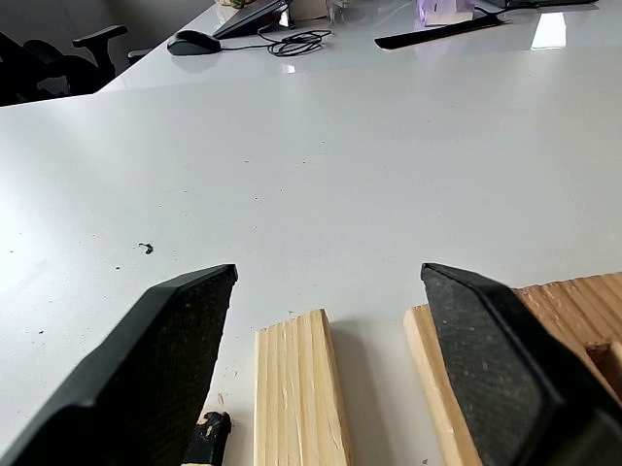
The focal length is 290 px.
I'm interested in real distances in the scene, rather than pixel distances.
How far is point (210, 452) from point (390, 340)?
0.096 m

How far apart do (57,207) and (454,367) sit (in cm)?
36.1

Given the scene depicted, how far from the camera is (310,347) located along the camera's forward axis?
133 millimetres

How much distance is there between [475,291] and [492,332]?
0.010 m

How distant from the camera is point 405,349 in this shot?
149 mm

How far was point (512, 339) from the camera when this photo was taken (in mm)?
58

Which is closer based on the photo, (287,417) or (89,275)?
(287,417)

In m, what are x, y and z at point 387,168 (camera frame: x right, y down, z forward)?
(0.063, -0.079, 0.275)

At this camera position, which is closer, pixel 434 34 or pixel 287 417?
pixel 287 417

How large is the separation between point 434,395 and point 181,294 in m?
0.101

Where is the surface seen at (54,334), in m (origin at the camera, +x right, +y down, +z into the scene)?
(-0.163, 0.050, 0.181)

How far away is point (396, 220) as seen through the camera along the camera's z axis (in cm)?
22.3

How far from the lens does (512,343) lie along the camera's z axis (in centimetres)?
5.7

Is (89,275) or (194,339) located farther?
(89,275)

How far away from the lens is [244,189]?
276mm

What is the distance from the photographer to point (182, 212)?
0.260m

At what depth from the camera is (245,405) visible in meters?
0.142

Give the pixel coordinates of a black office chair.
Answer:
[92, 39]

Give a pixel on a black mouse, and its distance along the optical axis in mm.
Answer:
(191, 43), 668 mm
